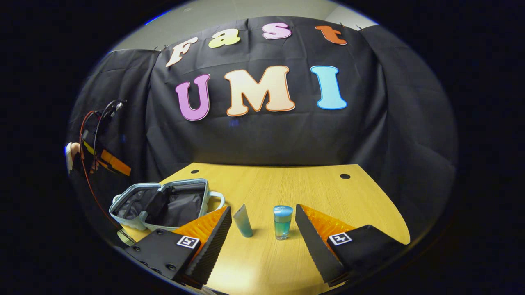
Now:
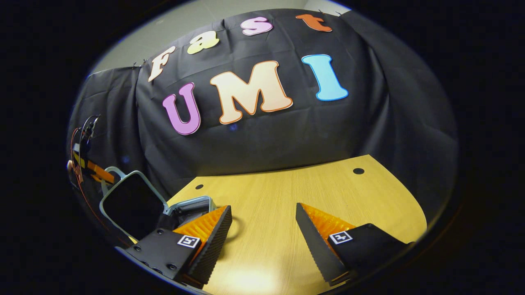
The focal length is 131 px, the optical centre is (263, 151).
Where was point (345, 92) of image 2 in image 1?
[344, 104]
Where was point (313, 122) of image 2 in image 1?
[310, 126]
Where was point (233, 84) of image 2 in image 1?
[245, 82]
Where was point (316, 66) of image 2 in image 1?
[322, 76]
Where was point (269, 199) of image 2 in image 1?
[258, 189]
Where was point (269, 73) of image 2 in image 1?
[279, 77]
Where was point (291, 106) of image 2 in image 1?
[292, 109]
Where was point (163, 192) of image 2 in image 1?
[156, 173]
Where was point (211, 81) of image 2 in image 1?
[226, 75]
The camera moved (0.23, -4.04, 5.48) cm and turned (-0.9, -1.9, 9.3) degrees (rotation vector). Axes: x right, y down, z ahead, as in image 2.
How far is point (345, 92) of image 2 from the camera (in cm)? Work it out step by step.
Same point in image 1: (344, 104)
Lens distortion: too large to triangulate
Depth by eye ≈ 48.4 cm
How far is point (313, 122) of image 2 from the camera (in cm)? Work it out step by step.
Same point in image 1: (310, 126)
Lens distortion: too large to triangulate
Depth by eye ≈ 56.7 cm
